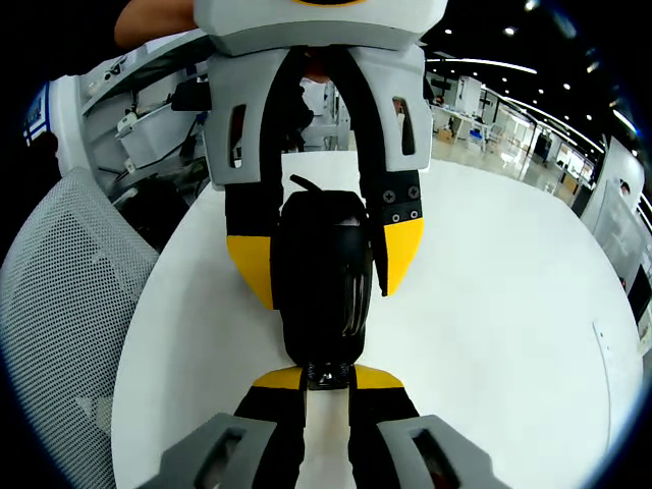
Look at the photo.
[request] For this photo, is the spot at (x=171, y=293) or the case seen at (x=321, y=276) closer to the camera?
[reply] The case seen at (x=321, y=276).
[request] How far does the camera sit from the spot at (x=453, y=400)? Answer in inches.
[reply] Approx. 4.1 inches.
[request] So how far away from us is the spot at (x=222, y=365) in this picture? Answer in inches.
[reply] Approx. 4.9 inches.
